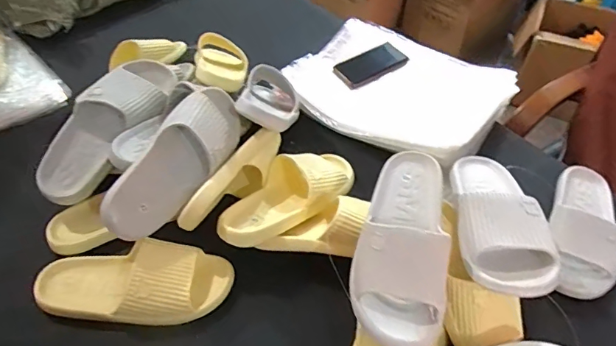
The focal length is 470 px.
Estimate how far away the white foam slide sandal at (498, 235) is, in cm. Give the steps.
Edge pixels: (494, 160), (512, 295)
Real size: about 18.5 cm
Size in pixels = sqrt((512 - 494)^2 + (295 - 160)^2) = 136 px
Depth = focal length * real size / size in pixels = 470 * 18.5 / 136 = 63.9 cm
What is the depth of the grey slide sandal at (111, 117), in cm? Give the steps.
Edge pixels: (159, 62), (44, 197)
Real size: about 28.2 cm
Size in pixels = sqrt((159 - 44)^2 + (197 - 62)^2) = 177 px
Depth = focal length * real size / size in pixels = 470 * 28.2 / 177 = 74.9 cm
